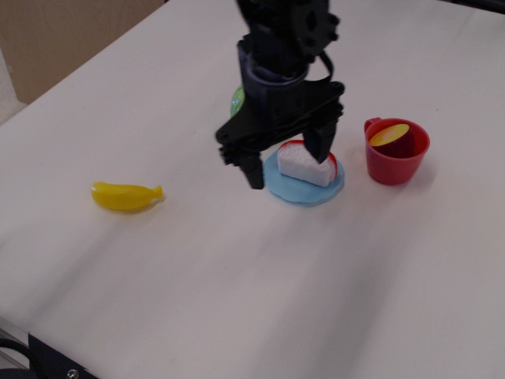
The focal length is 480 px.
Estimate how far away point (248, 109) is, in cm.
34.3
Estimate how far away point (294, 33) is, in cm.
26.1
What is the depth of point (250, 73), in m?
0.30
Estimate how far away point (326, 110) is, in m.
0.35
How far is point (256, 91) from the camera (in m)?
0.33
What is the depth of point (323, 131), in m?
0.36
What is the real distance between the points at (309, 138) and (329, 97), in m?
0.05
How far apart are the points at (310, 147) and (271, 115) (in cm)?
8.2
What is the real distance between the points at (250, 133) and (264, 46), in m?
0.07
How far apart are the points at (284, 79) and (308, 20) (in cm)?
3.6
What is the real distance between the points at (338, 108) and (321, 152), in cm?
3.9
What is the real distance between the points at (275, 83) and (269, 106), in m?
0.03
